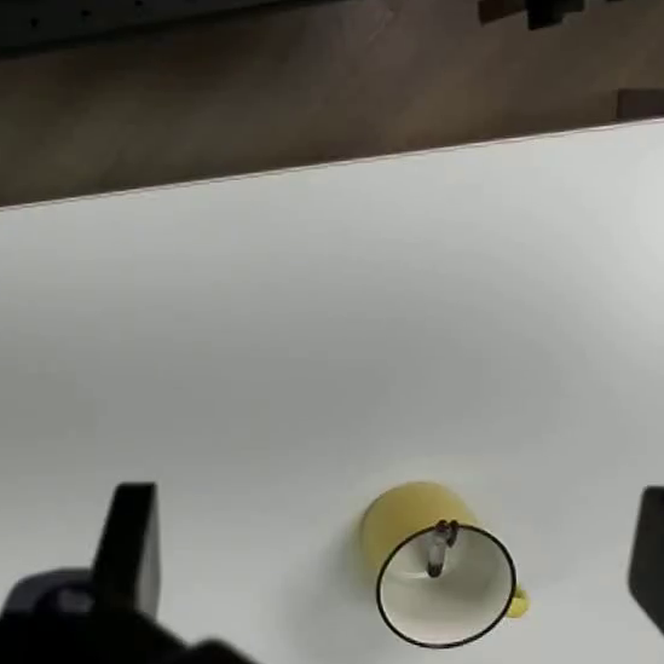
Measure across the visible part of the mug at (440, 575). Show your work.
Physical size: about 11.8 cm
Edges: (396, 486), (473, 640)
Size in the image = sqrt((473 - 396)^2 + (640 - 486)^2) = 172 px
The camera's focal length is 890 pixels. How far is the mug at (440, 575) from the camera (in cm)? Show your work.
Depth = focal length * physical size / size in the image = 890 * 11.8 / 172 = 61.1 cm
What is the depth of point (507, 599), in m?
0.61
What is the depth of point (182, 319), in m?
0.60
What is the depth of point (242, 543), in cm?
66.3
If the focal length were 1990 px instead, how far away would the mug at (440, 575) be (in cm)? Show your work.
Depth = focal length * physical size / size in the image = 1990 * 11.8 / 172 = 136.5 cm
